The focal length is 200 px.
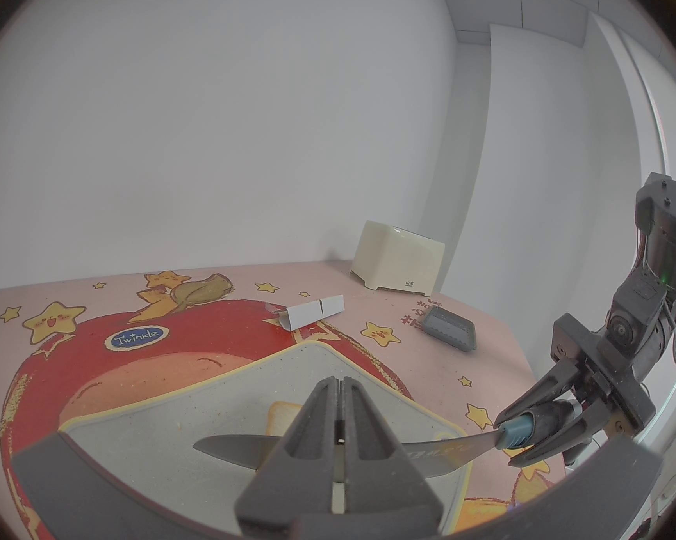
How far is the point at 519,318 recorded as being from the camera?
1059 millimetres

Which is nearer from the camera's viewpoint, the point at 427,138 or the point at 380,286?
the point at 380,286

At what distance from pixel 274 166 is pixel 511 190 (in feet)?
4.58

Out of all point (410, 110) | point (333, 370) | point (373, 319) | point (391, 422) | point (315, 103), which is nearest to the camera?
point (391, 422)

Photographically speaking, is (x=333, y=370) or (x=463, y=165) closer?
(x=333, y=370)

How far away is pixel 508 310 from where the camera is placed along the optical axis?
112.0cm

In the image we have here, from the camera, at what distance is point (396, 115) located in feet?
2.28

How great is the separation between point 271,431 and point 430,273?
1.738ft

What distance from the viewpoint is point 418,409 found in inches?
6.22

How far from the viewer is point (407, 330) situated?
32.4cm

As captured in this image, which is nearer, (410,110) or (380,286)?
(380,286)

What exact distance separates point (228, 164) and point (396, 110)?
0.72 metres

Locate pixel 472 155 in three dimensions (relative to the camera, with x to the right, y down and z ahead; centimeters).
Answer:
(86.6, -74.6, 107.7)

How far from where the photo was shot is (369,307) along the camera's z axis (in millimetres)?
381

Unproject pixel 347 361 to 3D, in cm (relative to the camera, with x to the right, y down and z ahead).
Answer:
(1.0, 9.8, 20.7)

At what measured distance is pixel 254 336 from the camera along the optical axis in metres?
0.21

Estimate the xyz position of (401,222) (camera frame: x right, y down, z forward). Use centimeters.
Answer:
(35.8, -26.8, 111.5)

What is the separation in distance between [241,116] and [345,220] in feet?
1.43

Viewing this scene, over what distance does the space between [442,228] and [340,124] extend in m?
1.08

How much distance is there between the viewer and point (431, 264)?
52.6 centimetres

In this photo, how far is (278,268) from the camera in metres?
0.45

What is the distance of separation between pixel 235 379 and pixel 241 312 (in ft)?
0.38

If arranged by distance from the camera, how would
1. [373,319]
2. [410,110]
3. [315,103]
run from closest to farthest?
[373,319] < [315,103] < [410,110]
